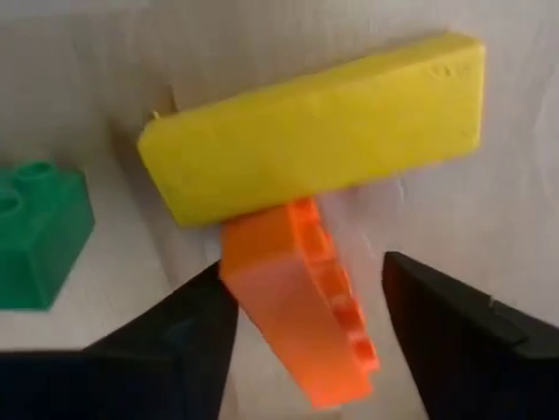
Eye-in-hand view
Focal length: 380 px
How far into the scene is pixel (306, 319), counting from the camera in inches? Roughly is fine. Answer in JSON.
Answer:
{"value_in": 4}
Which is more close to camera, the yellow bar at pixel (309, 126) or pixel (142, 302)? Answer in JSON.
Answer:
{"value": "yellow bar at pixel (309, 126)"}
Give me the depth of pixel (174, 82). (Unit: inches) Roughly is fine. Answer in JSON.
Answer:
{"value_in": 4}
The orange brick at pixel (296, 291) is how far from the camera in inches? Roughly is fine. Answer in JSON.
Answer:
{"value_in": 3}
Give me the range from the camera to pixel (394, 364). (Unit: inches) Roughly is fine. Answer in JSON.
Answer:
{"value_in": 7}
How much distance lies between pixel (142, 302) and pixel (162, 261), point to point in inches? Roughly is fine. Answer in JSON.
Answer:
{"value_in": 1}
